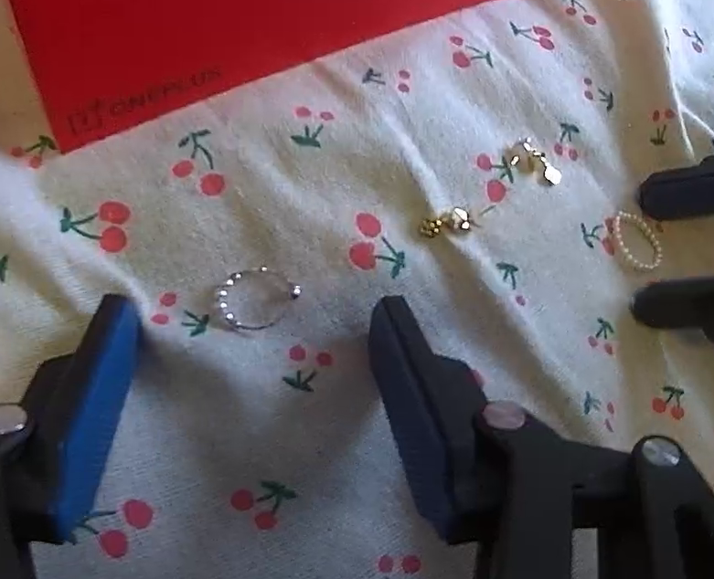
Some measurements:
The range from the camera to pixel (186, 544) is 0.099 m.
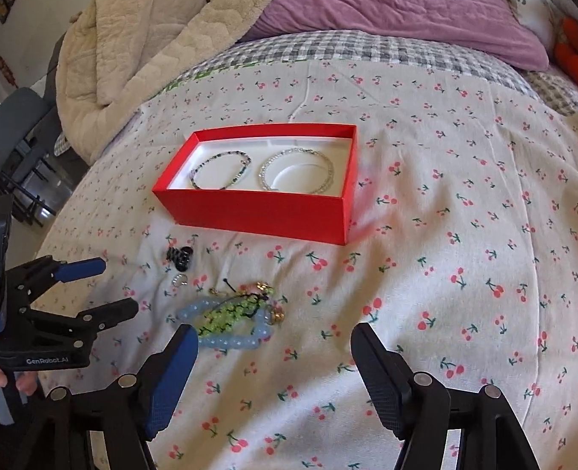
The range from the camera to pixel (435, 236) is 0.180 m.
